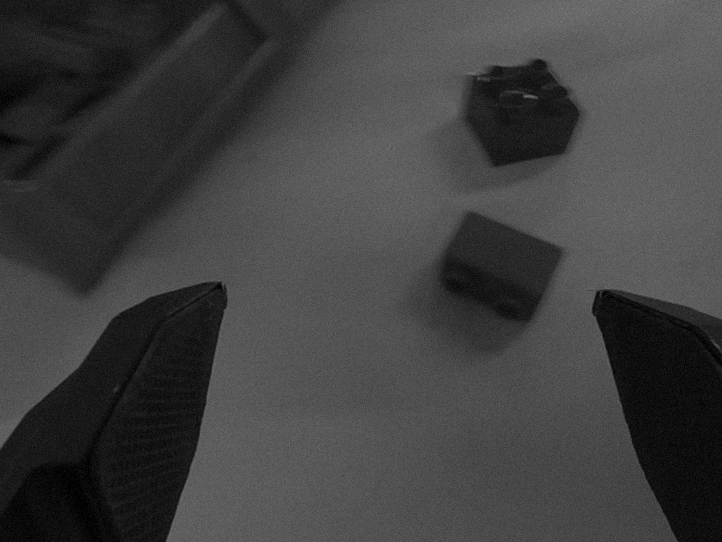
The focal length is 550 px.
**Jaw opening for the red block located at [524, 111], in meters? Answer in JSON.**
{"answer_m": 0.040}

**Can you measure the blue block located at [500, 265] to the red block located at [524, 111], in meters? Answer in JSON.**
{"answer_m": 0.064}

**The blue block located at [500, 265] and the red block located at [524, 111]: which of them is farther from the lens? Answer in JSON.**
{"answer": "red block"}

